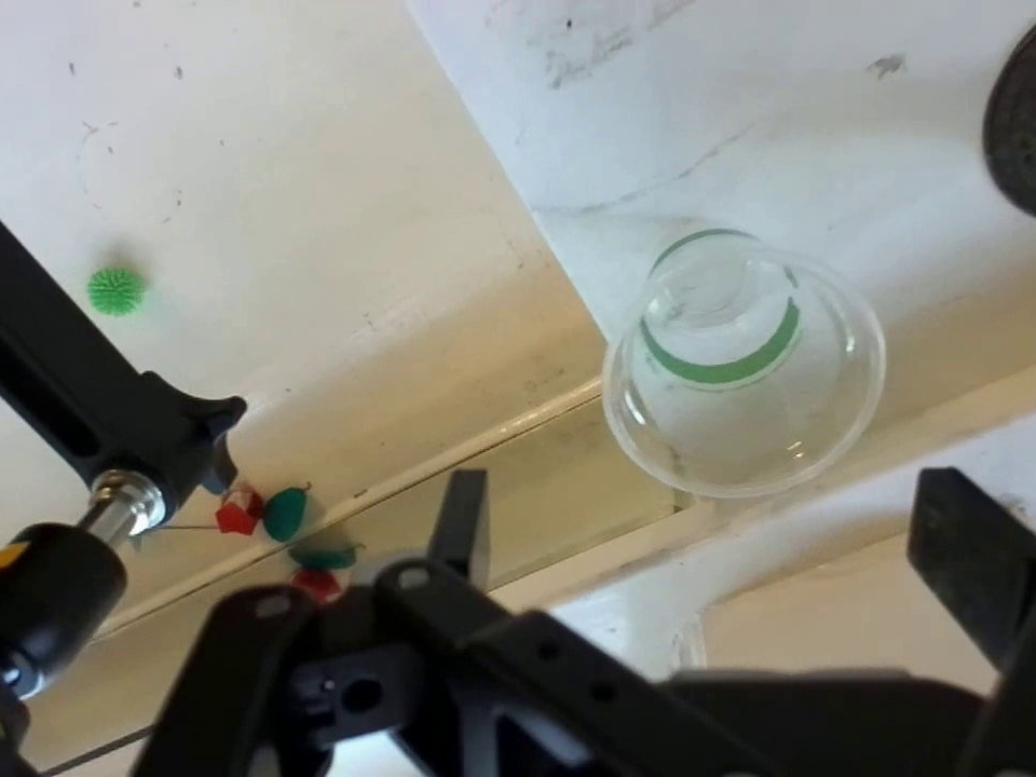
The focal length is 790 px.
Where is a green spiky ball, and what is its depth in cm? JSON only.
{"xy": [116, 287], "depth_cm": 62.8}
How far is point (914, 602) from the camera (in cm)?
31.0
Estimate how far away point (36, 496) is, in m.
0.745
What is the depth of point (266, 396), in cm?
67.4
